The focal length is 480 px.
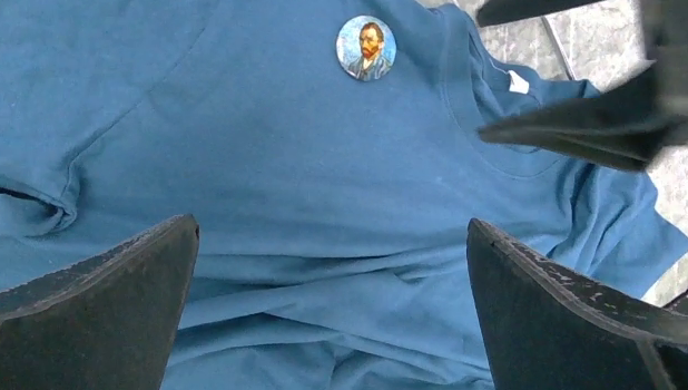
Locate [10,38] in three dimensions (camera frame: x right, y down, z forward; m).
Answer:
(-0.171, -0.080, 0.242)

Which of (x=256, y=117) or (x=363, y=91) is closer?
(x=256, y=117)

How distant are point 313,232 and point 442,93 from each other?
14.2cm

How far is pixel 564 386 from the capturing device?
0.269 ft

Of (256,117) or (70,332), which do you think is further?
(256,117)

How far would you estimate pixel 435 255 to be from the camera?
1.103 ft

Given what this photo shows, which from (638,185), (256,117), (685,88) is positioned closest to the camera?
(685,88)

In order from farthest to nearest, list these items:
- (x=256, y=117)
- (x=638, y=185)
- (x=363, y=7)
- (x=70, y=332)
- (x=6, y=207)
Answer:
(x=638, y=185) → (x=363, y=7) → (x=256, y=117) → (x=6, y=207) → (x=70, y=332)

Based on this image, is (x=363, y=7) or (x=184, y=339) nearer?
(x=184, y=339)

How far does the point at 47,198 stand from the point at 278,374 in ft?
0.519

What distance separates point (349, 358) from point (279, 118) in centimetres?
16.2

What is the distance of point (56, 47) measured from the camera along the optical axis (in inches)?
9.86

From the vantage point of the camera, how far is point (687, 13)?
145 millimetres

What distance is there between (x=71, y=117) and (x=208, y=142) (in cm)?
7.2

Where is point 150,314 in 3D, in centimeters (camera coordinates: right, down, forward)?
(-4.7, 2.9, 11.7)

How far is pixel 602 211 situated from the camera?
40.0cm

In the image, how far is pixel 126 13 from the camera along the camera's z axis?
267 mm

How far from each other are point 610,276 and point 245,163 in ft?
1.050

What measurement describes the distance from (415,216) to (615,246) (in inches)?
7.63

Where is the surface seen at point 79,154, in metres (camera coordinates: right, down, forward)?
(-0.142, -0.022, 0.258)

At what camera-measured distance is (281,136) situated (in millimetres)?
305

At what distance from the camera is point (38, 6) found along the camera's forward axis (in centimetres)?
24.9

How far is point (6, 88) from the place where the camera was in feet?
0.793
